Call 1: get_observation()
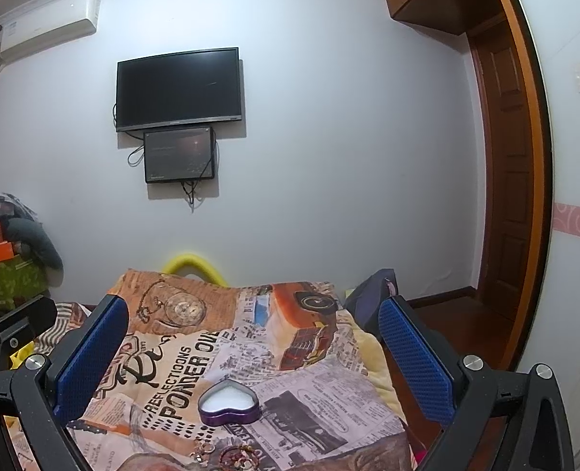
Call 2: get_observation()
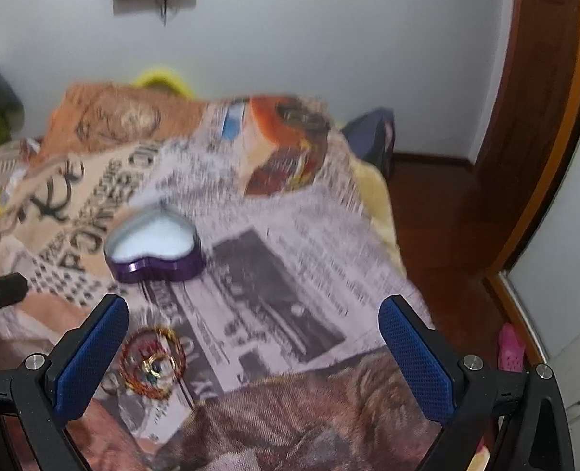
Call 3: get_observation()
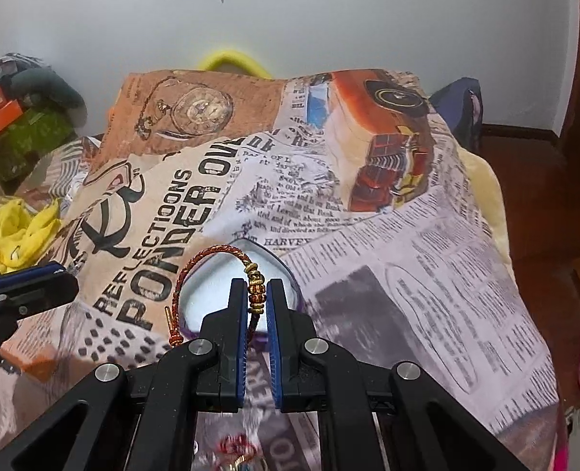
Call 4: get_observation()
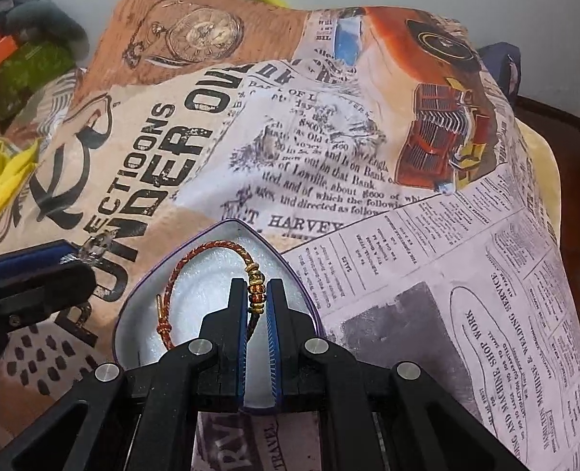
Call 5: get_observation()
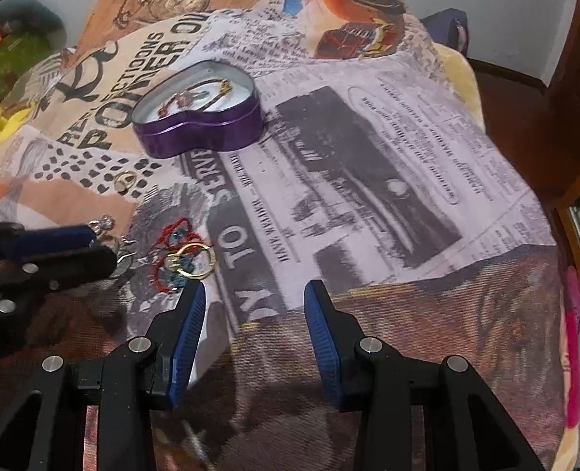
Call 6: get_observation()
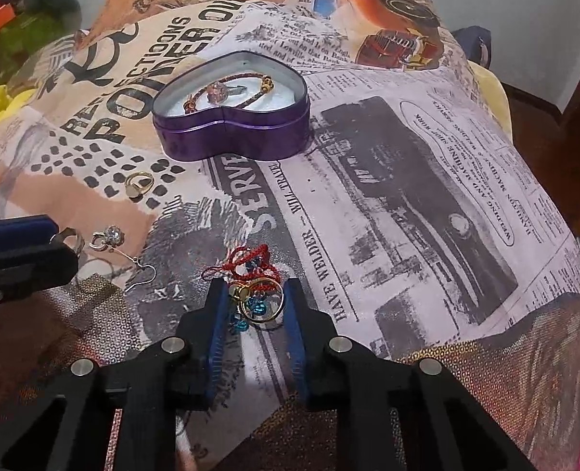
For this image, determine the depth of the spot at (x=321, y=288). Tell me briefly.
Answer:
Roughly 12.3 cm.
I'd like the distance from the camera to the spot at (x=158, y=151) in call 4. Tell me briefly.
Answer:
That's 21.8 cm.
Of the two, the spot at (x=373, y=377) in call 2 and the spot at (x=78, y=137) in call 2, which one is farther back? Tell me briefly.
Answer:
The spot at (x=78, y=137) in call 2, by depth.
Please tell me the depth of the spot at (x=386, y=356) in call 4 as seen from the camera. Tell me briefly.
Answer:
It's 13.9 cm away.
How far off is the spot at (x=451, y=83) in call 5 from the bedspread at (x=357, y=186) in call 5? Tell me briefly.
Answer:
Around 29.9 cm.
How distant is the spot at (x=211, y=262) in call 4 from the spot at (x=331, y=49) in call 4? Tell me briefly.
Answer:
~45.4 cm
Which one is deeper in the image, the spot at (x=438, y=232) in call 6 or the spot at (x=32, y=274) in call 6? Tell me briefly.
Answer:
My answer is the spot at (x=438, y=232) in call 6.
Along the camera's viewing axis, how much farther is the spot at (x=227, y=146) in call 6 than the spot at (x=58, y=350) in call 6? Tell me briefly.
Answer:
Around 7.7 cm deeper.
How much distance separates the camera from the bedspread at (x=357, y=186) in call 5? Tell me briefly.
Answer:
About 17.4 cm.
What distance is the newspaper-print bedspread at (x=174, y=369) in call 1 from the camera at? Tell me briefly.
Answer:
Its depth is about 53.6 cm.
